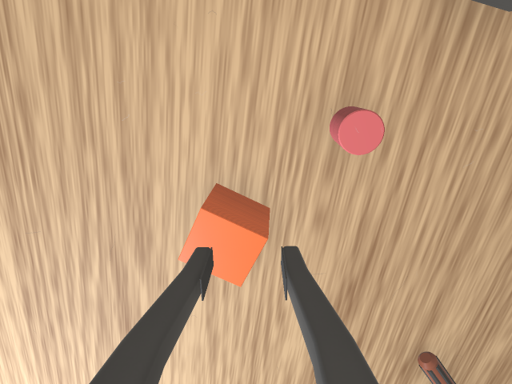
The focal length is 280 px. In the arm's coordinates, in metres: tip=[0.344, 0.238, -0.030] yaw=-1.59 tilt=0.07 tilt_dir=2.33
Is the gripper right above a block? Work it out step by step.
Block: at (230, 233)
Going straight down, the gripper lands at: (248, 247)
Gap right in the image ≈ -0.010 m
Gap up in the image ≈ 0.010 m
Image right, in the arm's axes = (cos(yaw), sin(yaw)) = (cos(-1.59), sin(-1.59)) = (-0.019, -1.000)
Image up, in the arm's axes = (-sin(yaw), cos(yaw)) = (1.000, -0.019)
Move = gap right × image right + gap up × image up = -0.010 × (-0.019, -1.000) + 0.010 × (1.000, -0.019) = (0.010, 0.010) m
New position = tip + move = (0.344, 0.238) + (0.010, 0.010) = (0.354, 0.248) m
Distance to move = √(0.010² + 0.010²) = 0.014 m
Lined up (within 0.02 m)? 0.014 < 0.02, so yes
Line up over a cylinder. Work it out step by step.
Cylinder: at (357, 130)
Going straight down, the gripper lands at: (248, 247)
Gap right in the image ≈ 0.061 m
Gap up in the image ≈ 0.066 m
Image right, in the arm's axes = (cos(yaw), sin(yaw)) = (cos(-1.59), sin(-1.59)) = (-0.019, -1.000)
Image up, in the arm's axes = (-sin(yaw), cos(yaw)) = (1.000, -0.019)
Move = gap right × image right + gap up × image up = 0.061 × (-0.019, -1.000) + 0.066 × (1.000, -0.019) = (0.065, -0.062) m
New position = tip + move = (0.344, 0.238) + (0.065, -0.062) = (0.409, 0.176) m
Distance to move = √(0.065² + (-0.062)²) = 0.090 m
Already lined up (within 0.02 m)? 0.090 ≥ 0.02, so no
